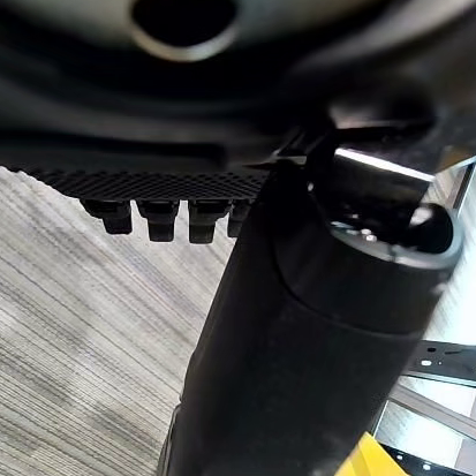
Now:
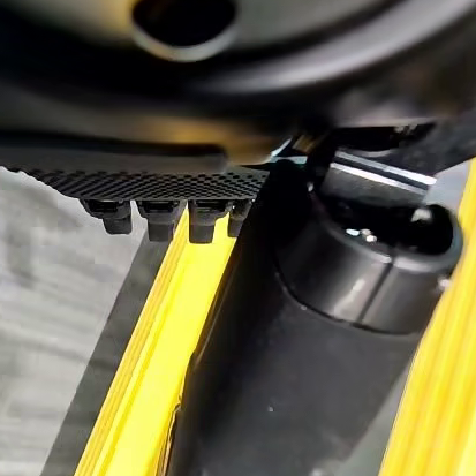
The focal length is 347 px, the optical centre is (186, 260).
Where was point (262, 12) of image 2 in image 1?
on the gripper
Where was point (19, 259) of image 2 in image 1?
[61, 429]
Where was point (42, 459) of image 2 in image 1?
out of view
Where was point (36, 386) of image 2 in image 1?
out of view
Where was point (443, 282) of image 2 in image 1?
on the gripper
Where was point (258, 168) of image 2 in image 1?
on the gripper
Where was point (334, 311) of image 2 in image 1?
moved
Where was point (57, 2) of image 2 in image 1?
on the gripper
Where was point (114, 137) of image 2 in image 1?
on the gripper
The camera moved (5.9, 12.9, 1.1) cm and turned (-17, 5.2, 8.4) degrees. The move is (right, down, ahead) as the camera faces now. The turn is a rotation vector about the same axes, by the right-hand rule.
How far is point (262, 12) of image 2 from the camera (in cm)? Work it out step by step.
Same point in image 1: it moves with the camera, so can't triangulate
Depth by eye ~ 4.1 cm
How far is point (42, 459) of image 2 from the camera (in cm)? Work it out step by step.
Same point in image 1: out of view, so can't triangulate
Depth by eye ~ 68.3 cm
